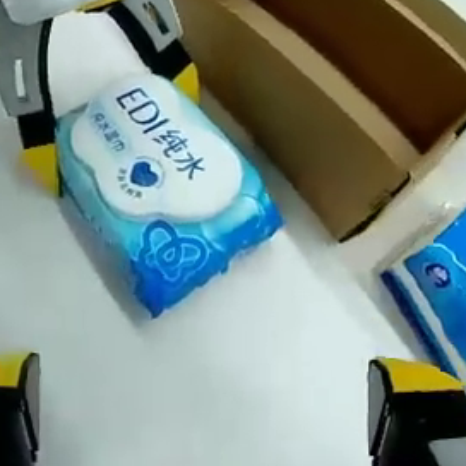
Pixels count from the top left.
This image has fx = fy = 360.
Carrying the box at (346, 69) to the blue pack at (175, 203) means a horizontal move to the left in the frame.
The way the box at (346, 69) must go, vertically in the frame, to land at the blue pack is down.
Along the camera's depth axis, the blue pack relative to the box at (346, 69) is closer.
